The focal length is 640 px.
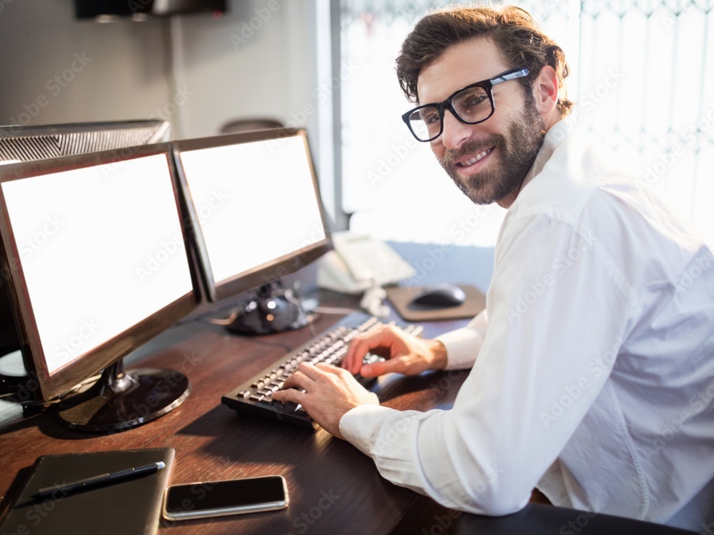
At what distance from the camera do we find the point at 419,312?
1654 mm

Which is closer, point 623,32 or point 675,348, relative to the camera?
point 675,348

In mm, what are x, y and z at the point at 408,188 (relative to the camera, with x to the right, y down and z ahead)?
(260, -399, 3228)

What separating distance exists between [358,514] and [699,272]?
25.2 inches

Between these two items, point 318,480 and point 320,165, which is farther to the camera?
point 320,165

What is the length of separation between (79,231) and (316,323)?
72cm

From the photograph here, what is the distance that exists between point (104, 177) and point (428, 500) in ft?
2.40

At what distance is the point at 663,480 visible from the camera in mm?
1014

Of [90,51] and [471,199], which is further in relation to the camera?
[90,51]

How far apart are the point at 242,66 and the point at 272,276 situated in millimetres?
2163

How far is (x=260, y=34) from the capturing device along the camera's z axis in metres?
3.25

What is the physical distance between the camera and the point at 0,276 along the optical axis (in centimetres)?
122

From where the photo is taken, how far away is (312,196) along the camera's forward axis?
166 centimetres

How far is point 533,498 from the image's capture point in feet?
4.08

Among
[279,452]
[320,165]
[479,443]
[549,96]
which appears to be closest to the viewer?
[479,443]

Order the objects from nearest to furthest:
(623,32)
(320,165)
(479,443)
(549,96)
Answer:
(479,443)
(549,96)
(623,32)
(320,165)

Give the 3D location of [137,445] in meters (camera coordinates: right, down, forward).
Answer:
(-0.35, 0.28, 1.02)

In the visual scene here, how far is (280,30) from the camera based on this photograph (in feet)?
10.5

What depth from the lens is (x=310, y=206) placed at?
1655 mm

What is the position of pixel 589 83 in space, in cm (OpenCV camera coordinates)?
(95, -76, 262)

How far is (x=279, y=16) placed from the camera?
3.19 metres

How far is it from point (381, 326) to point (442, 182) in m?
1.83

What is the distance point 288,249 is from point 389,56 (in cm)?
183
